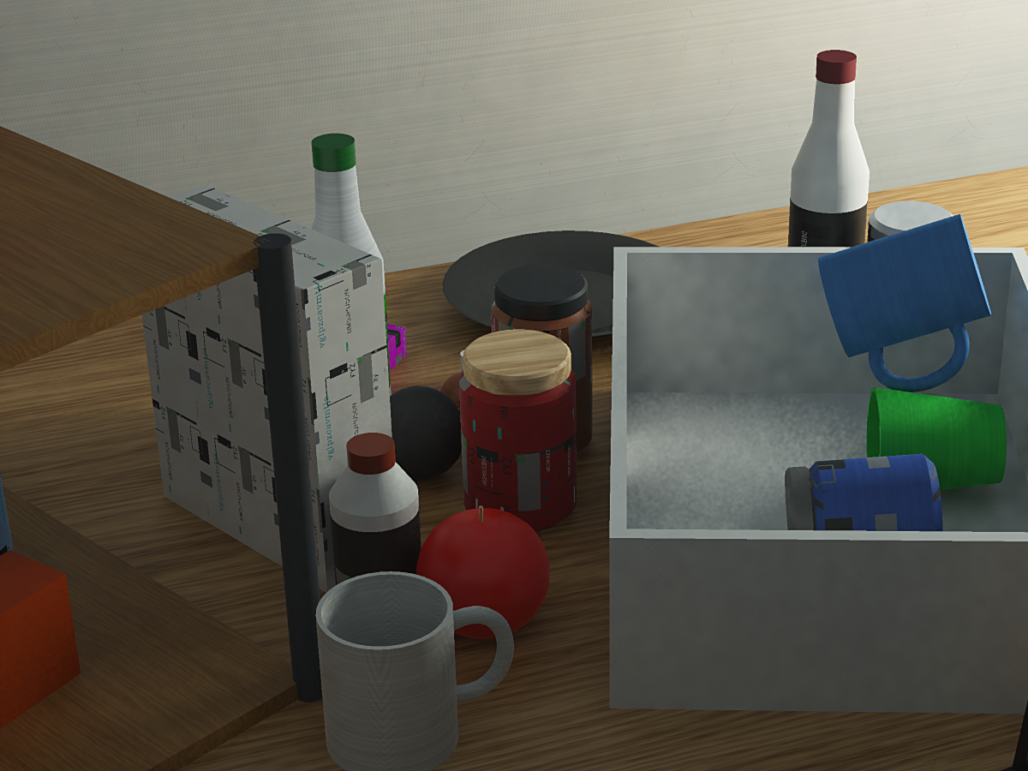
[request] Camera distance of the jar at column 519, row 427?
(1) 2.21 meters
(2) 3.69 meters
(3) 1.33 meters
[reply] (3)
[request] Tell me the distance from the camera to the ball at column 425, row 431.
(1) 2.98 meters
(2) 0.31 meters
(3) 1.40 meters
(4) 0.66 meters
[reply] (3)
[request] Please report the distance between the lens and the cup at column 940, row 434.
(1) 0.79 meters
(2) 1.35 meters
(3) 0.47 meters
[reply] (2)
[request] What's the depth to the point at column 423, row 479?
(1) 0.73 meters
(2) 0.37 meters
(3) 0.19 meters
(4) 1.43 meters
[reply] (4)
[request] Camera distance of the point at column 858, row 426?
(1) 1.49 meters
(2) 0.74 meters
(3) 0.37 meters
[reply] (1)
